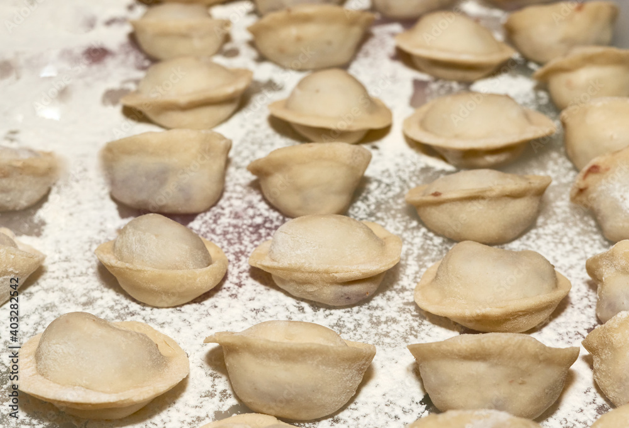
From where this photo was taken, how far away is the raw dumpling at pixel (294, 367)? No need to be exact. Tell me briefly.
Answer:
Roughly 283 millimeters from the viewpoint.
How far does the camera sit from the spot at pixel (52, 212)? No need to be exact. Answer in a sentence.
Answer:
The camera is 361 millimeters from the spot at pixel (52, 212).
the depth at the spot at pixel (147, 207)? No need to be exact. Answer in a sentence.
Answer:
The depth is 355 millimeters.
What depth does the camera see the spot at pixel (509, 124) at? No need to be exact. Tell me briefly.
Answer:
About 367 millimeters from the camera.
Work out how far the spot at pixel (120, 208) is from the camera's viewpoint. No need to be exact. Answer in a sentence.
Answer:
I'd estimate 364 millimeters.
